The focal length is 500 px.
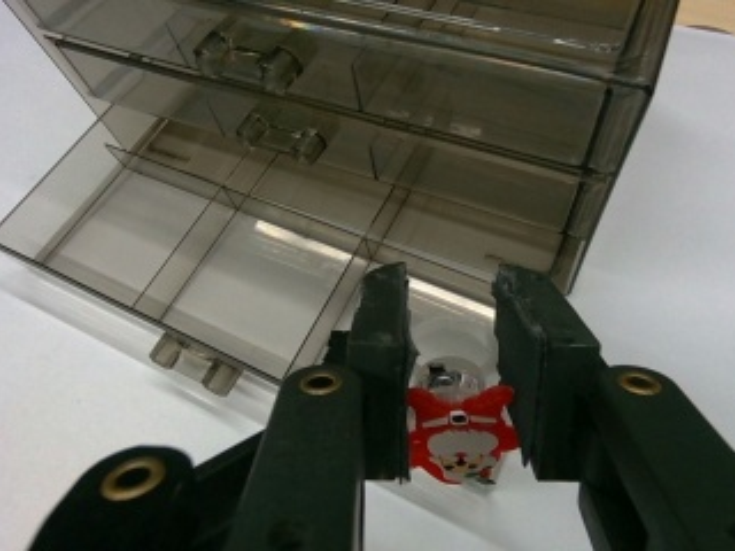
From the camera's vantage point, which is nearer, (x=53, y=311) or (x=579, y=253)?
(x=579, y=253)

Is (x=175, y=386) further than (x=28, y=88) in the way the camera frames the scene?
No

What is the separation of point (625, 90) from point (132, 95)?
0.196 m

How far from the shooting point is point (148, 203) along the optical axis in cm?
25.3

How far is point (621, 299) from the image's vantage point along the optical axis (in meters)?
0.191

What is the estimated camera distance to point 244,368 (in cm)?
17.1

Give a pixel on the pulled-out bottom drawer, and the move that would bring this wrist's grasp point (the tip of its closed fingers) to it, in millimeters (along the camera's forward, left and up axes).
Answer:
(210, 269), offset (116, 88, 9)

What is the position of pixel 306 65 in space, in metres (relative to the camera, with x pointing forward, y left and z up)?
(0.157, 0.019, 0.066)

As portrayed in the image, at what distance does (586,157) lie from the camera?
0.438ft

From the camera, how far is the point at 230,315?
0.705 ft

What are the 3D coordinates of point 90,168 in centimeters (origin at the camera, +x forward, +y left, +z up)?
(24.9, 13.1, 5.1)

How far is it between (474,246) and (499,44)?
0.330 feet

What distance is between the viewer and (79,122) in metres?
0.294

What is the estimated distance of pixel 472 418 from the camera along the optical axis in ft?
0.250

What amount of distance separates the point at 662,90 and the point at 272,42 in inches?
7.93

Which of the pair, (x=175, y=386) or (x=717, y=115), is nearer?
(x=175, y=386)

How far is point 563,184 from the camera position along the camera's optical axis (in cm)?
14.6

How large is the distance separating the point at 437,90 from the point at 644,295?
0.393ft
